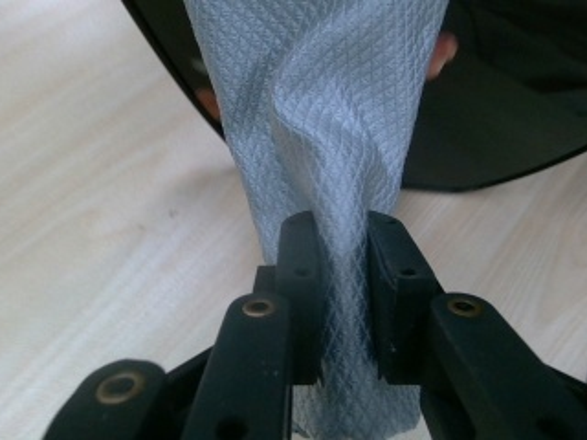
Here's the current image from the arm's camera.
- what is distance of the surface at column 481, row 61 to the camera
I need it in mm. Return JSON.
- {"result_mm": 131}
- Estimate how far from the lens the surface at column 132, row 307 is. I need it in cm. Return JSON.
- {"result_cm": 16.8}
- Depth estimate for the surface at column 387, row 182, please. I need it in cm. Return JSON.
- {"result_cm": 10.6}
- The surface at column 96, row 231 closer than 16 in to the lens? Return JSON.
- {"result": true}
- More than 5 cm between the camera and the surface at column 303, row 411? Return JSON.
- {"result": true}
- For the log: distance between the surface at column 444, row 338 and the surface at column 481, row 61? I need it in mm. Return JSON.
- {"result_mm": 107}
